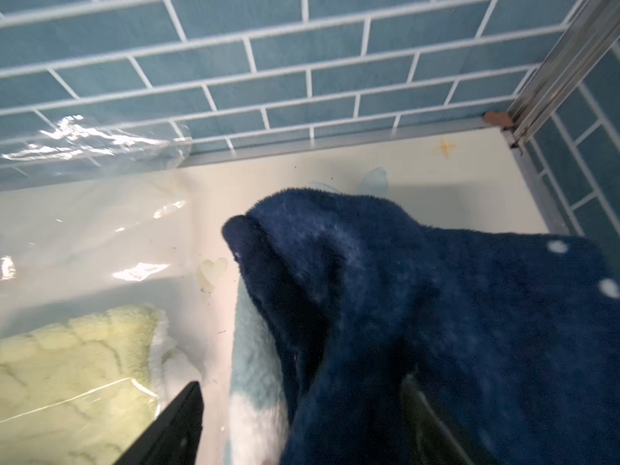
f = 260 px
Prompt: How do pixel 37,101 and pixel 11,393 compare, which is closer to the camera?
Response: pixel 11,393

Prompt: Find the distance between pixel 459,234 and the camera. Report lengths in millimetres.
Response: 183

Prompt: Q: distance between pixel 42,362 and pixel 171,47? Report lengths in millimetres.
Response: 317

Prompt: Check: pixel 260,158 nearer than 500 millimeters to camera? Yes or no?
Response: yes

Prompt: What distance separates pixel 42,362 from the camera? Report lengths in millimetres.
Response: 233

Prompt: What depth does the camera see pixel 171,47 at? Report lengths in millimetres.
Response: 264

